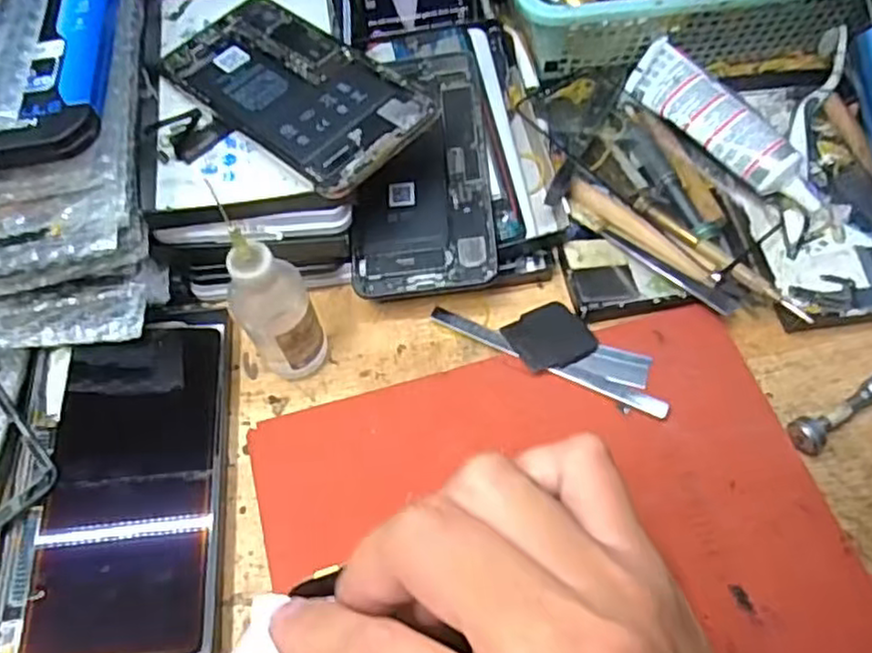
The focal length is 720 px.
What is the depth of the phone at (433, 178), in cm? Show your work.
Opposite edges: (404, 59), (429, 294)
Real size across the line of sight ≈ 13.4 cm
Size in pixels = √((429 − 404)² + (294 − 59)²) = 236 px
Distance from the camera = focal length × real size / size in pixels = 720 × 13.4 / 236 = 40.9 cm
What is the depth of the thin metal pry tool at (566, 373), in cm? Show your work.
Opposite edges: (431, 313), (669, 413)
Real size across the line of sight ≈ 13.4 cm
Size in pixels = √((669 − 431)² + (413 − 313)²) = 258 px
Distance from the camera = focal length × real size / size in pixels = 720 × 13.4 / 258 = 37.4 cm
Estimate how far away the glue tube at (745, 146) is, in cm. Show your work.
Opposite edges: (639, 60), (840, 220)
Real size across the line of sight ≈ 15.1 cm
Size in pixels = √((840 − 639)² + (220 − 60)²) = 257 px
Distance from the camera = focal length × real size / size in pixels = 720 × 15.1 / 257 = 42.3 cm
